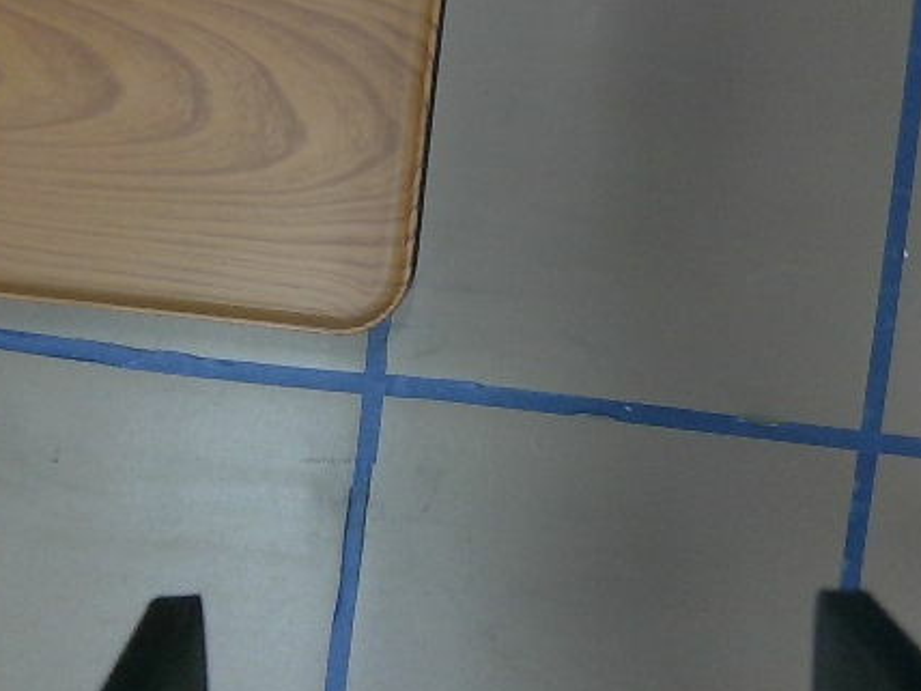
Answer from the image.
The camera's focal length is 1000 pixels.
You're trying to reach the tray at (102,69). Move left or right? Left.
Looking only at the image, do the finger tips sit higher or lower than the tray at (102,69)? Lower.
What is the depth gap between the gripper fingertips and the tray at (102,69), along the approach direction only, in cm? Roughly 33.0 cm.
